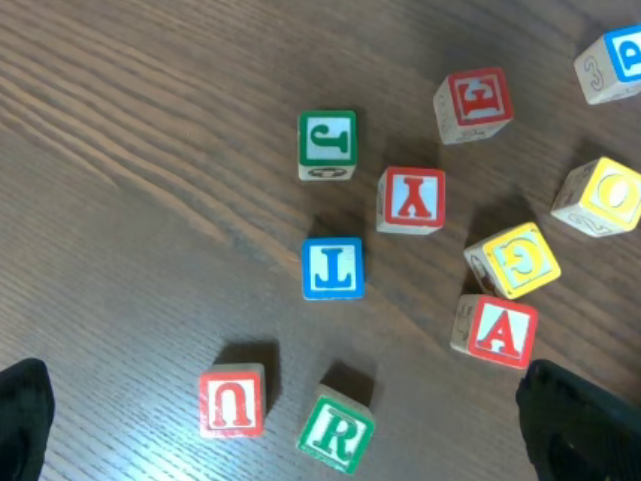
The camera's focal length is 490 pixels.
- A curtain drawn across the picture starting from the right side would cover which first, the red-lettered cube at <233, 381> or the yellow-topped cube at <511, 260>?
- The yellow-topped cube
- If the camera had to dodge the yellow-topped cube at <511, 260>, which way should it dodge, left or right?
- Left
